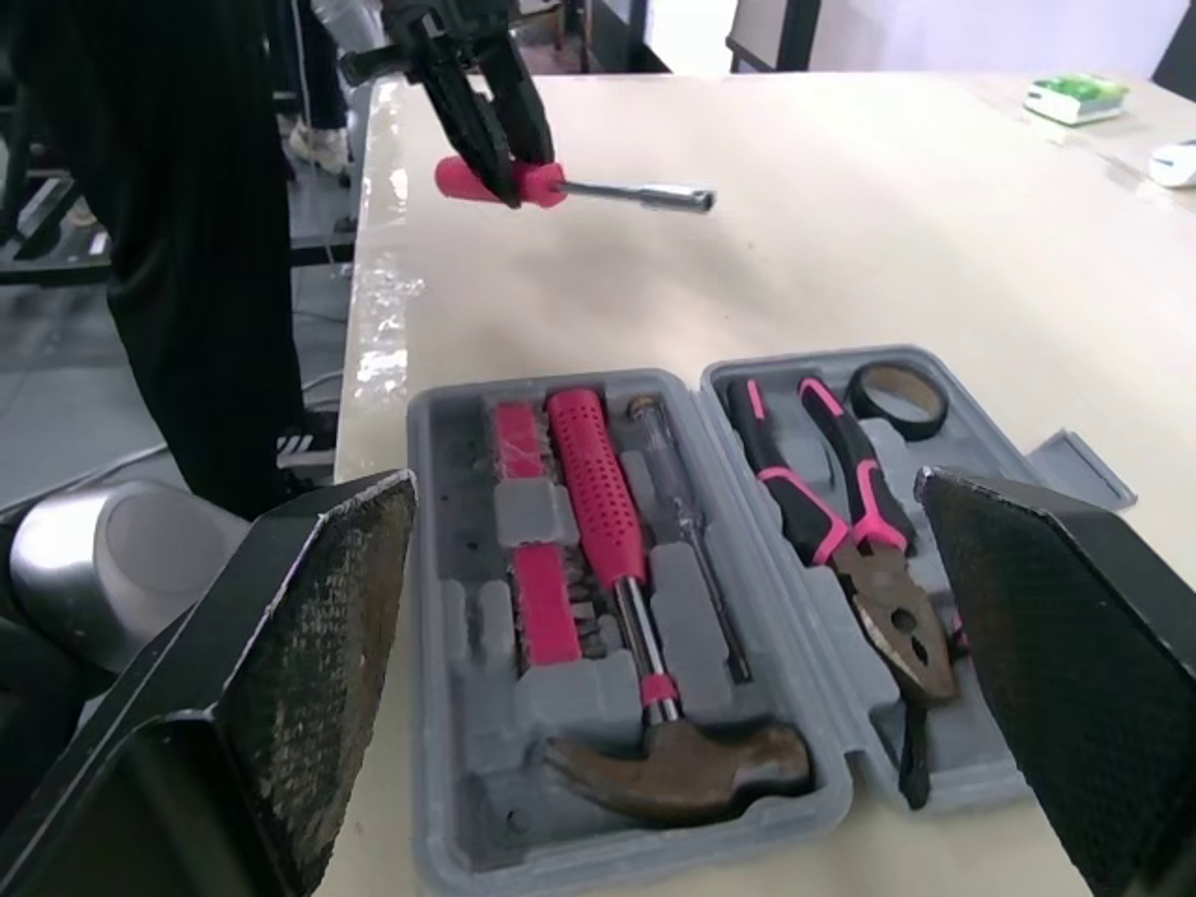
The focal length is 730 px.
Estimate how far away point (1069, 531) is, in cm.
7.1
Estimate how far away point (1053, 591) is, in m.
0.07
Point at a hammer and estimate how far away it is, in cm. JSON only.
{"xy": [696, 776], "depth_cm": 21.0}
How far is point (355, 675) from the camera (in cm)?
7.6
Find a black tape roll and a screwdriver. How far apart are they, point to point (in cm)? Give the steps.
Black tape roll: at (882, 387), depth ≈ 33.9 cm
Screwdriver: at (546, 187), depth ≈ 36.3 cm
Gap in the image plane ≈ 18.8 cm
Depth gap = 36.3 - 33.9 = 2.4 cm
Straight-line distance = √(gap in the image plane² + depth gap²) = √(18.8² + 2.4²) = 19.0 cm
